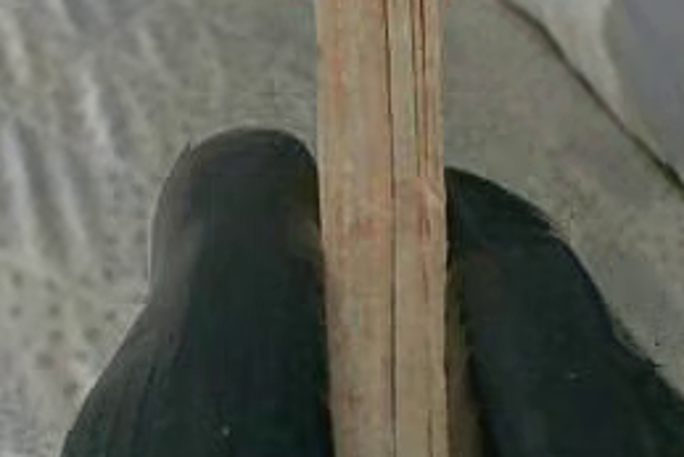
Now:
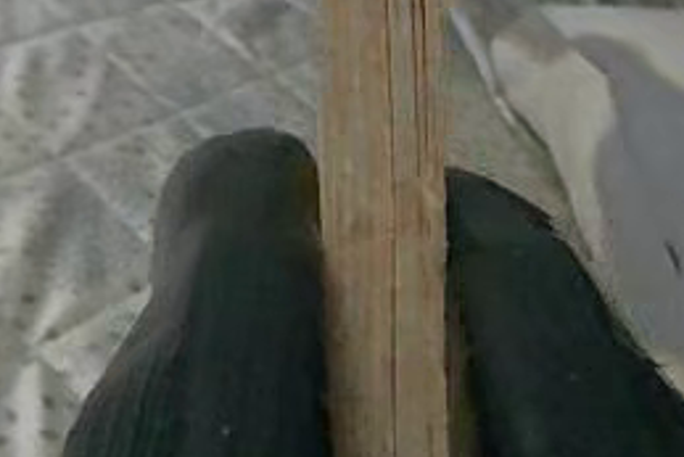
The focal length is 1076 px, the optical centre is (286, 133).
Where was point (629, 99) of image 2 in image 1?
out of view
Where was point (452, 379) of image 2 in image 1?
on the gripper
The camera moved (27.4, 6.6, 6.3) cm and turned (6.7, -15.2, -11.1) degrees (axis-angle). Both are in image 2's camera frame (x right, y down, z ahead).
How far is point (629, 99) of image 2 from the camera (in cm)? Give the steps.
Match in image 1: out of view, so can't triangulate
Estimated depth ≈ 71.8 cm
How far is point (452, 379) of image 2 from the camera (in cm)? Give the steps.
Match in image 1: it moves with the camera, so can't triangulate
Estimated depth ≈ 6.8 cm
